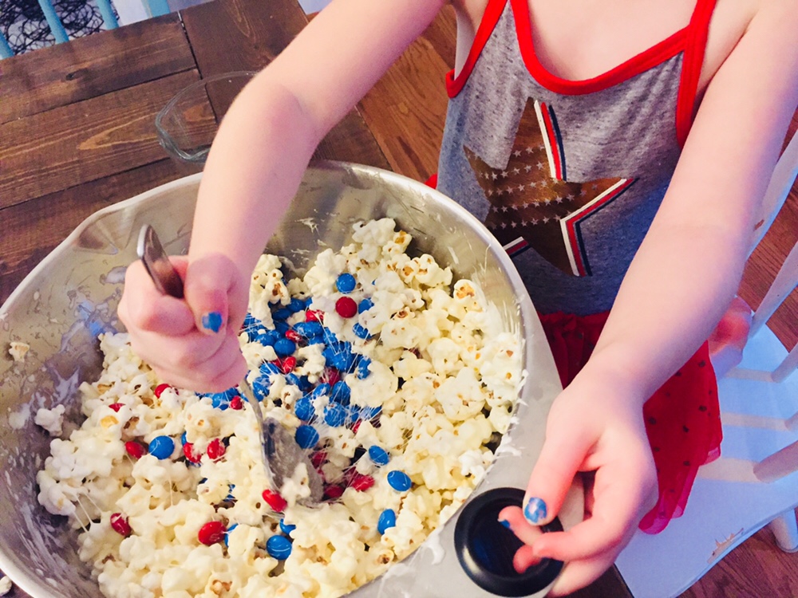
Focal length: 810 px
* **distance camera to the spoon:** 17 inches
